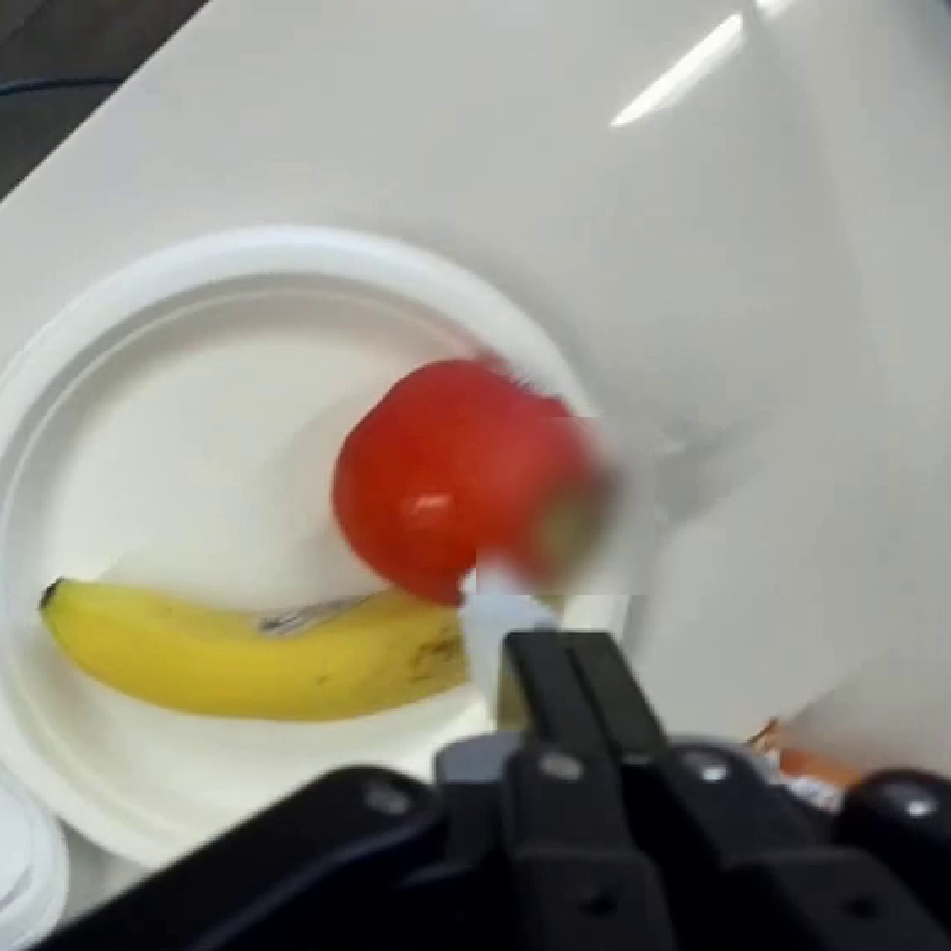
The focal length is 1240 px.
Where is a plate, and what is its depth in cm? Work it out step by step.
Pixel: (174, 407)
Endpoints: (137, 860), (346, 232)
Apparent size = √((346 − 137)² + (860 − 232)²) = 662 px
True size ≈ 22.3 cm
Depth = focal length × true size ÷ apparent size = 1240 × 22.3 ÷ 662 = 41.8 cm
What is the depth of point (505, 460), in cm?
35.0
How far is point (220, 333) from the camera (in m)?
0.40
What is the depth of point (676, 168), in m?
0.39
